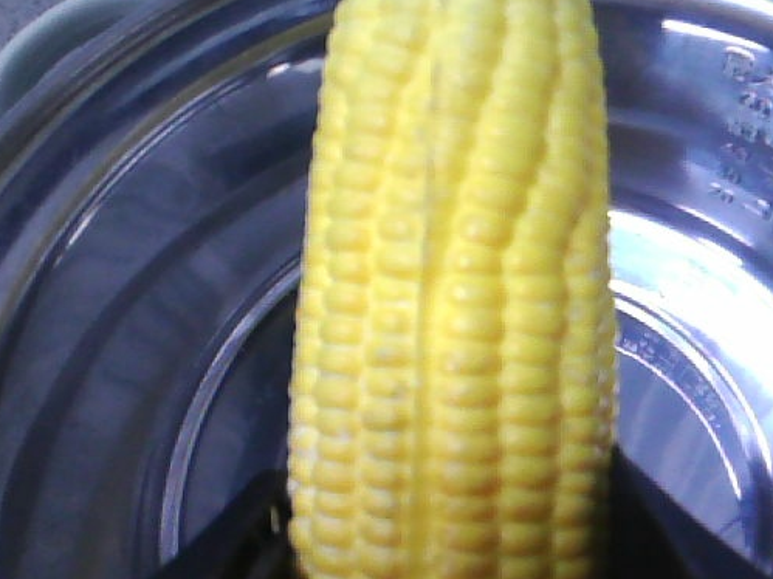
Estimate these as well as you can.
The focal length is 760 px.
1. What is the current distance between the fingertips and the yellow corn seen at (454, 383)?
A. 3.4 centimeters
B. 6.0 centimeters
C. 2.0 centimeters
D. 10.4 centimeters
A
